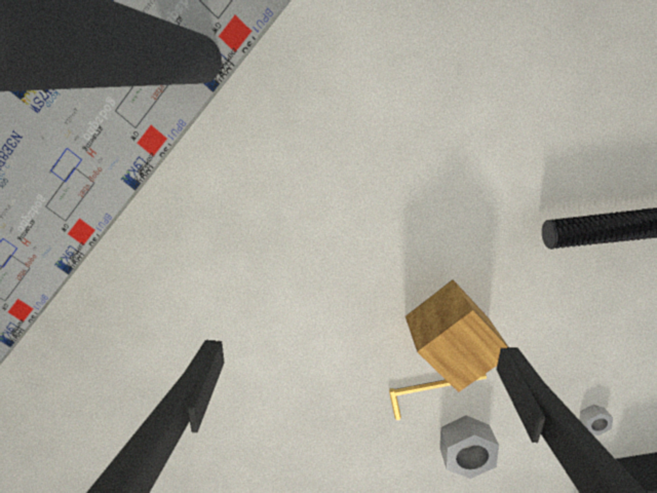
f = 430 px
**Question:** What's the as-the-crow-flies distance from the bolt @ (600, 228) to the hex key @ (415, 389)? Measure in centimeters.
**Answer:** 13.8 cm.

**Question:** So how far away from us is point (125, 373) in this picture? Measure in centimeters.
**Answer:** 26.4 cm.

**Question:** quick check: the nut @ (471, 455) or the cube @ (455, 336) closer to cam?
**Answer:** The cube.

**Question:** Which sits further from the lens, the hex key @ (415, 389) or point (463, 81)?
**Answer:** The hex key @ (415, 389).

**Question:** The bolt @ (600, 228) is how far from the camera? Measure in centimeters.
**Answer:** 21.3 cm.

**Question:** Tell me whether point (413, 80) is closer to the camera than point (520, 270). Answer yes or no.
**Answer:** Yes.

